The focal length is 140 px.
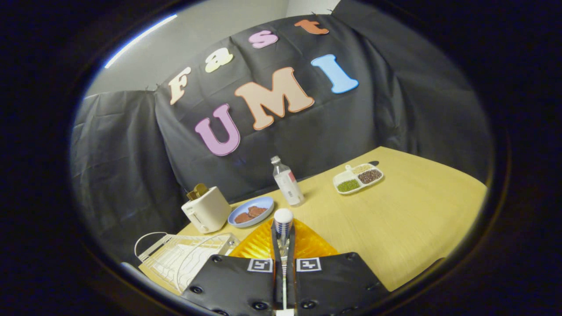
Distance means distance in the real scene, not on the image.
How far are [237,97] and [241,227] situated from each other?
2.496ft

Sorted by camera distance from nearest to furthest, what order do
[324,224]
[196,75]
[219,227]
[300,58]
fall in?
[324,224]
[219,227]
[300,58]
[196,75]

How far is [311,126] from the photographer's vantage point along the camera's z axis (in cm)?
71.0

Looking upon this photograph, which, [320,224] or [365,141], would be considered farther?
[365,141]

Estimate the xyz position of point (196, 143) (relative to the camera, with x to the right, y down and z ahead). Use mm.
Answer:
(-589, -156, 824)

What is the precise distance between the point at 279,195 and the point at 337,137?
0.435m

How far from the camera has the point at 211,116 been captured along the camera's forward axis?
2.521ft

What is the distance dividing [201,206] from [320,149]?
0.633 meters

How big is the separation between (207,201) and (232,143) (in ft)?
1.426

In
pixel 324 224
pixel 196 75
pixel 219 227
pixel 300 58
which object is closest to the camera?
pixel 324 224

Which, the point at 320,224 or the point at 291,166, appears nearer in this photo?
the point at 320,224

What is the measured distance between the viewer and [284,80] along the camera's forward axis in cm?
66.0

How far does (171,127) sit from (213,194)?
75.2cm

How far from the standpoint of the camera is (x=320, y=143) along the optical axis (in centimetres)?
72.7

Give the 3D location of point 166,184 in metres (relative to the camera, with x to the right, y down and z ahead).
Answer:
(-0.839, 0.173, 0.744)

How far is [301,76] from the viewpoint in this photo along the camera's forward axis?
64.1 centimetres

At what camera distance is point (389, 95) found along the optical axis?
545 millimetres

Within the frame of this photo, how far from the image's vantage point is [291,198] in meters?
0.447

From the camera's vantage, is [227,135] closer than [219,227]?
No

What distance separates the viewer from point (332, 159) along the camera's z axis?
2.396 feet

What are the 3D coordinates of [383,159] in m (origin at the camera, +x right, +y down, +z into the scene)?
(0.390, -0.017, 0.475)

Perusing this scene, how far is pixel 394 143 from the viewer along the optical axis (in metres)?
0.601

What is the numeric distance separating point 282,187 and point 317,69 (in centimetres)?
72.0
